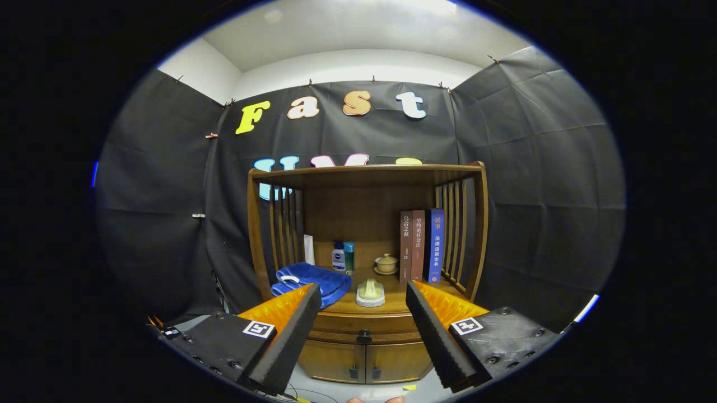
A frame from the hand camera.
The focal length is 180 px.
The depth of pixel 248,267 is 108.6 cm.
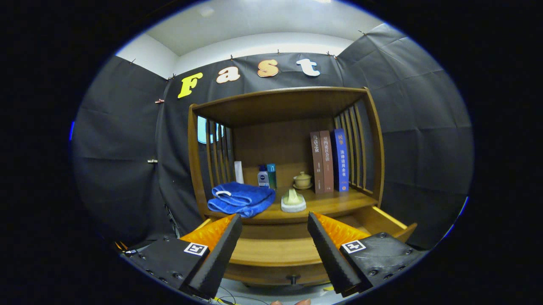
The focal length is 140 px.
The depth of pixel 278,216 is 34.9 cm.
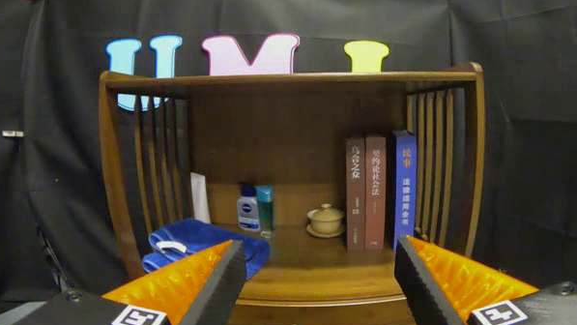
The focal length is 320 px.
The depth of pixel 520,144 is 81.5 cm.
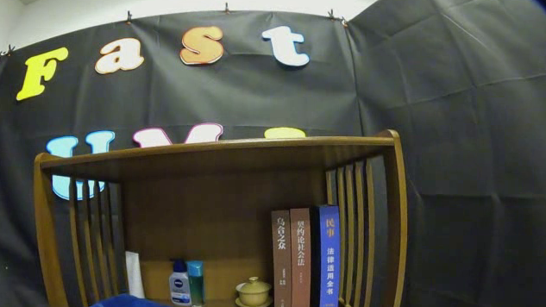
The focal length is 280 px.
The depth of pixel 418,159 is 96.8 cm.
